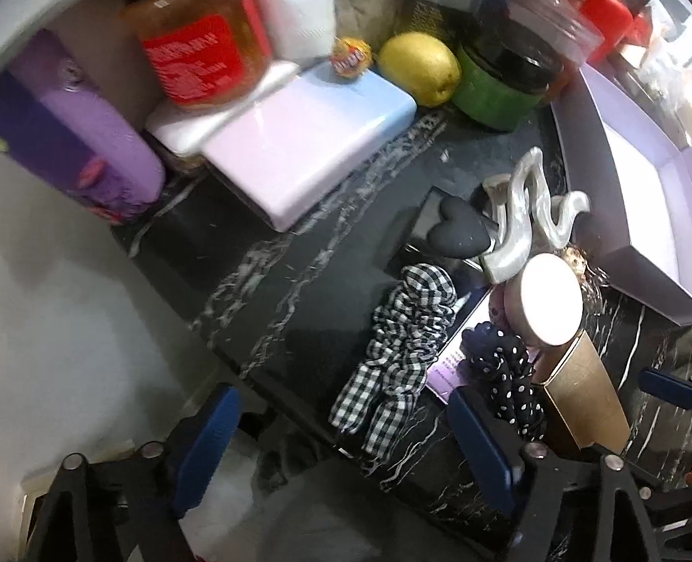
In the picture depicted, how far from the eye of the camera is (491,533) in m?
0.13

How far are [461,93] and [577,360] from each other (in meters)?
0.19

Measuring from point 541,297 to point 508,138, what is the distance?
143 millimetres

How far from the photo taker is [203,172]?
175mm

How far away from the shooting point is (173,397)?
0.54 m

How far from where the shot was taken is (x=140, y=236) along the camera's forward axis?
0.535ft

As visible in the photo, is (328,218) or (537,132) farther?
(537,132)

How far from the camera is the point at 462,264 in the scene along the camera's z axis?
0.14m

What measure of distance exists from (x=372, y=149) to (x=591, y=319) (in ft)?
0.62

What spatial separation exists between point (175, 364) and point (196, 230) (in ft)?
1.32

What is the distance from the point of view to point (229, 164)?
0.14 meters

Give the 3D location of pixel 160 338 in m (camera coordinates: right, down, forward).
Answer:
(-0.265, 0.078, 0.374)

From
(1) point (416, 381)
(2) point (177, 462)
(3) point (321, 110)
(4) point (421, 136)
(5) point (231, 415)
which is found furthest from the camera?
(4) point (421, 136)

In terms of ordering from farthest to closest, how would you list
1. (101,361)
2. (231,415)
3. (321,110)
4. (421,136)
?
(101,361) → (421,136) → (321,110) → (231,415)

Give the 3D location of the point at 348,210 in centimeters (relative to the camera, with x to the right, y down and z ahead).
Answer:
(0.2, -4.0, 17.2)

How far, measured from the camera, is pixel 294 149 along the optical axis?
5.75 inches

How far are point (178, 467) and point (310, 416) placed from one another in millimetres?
92

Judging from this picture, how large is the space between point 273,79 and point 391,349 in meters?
0.17

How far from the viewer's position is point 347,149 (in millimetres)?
151

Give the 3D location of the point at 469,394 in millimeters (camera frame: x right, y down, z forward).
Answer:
(43, 39, 96)

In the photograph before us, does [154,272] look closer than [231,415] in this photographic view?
No

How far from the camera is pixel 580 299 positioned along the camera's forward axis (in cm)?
13.0

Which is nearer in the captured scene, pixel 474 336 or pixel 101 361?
pixel 474 336
